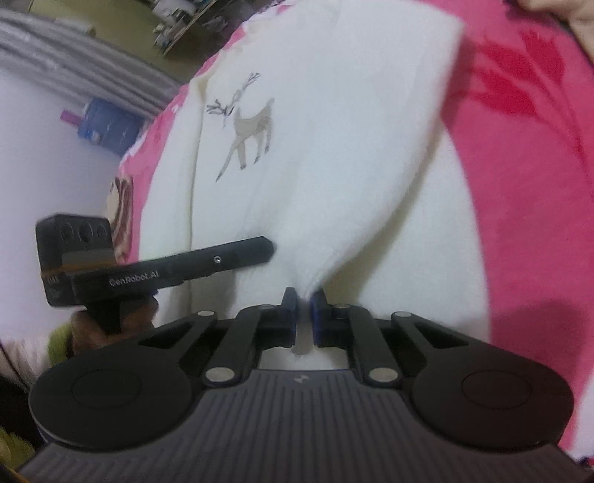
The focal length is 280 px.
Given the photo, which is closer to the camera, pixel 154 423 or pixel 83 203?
pixel 154 423

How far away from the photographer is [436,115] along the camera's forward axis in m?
0.157

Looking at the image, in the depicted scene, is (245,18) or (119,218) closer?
(119,218)

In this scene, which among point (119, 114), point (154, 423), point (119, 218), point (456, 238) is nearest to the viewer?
point (154, 423)

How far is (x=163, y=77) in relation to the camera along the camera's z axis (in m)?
1.315

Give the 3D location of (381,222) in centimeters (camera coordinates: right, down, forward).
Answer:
(4.5, -0.6, 15.3)

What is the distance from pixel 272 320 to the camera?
95 millimetres

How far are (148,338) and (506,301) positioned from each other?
171mm

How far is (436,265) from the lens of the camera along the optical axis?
0.433 feet

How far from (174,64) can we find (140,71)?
0.413 m

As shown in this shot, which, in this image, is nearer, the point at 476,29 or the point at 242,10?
the point at 476,29

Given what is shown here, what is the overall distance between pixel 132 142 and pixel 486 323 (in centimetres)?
179.7

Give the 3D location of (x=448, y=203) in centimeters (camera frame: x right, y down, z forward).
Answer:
(8.3, -1.7, 14.0)

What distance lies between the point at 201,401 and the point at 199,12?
6.893 ft

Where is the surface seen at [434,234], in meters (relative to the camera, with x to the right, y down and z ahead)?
(0.072, 0.000, 0.138)

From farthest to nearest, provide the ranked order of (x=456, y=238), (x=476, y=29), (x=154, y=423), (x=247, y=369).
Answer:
(x=476, y=29), (x=456, y=238), (x=247, y=369), (x=154, y=423)

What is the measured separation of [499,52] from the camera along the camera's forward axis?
0.499 ft

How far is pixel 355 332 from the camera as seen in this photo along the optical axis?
0.079 meters

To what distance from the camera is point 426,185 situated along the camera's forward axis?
148mm

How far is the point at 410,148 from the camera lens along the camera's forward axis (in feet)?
0.501

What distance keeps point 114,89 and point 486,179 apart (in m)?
1.728

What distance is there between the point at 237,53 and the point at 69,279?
0.448 m

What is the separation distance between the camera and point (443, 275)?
12.9cm
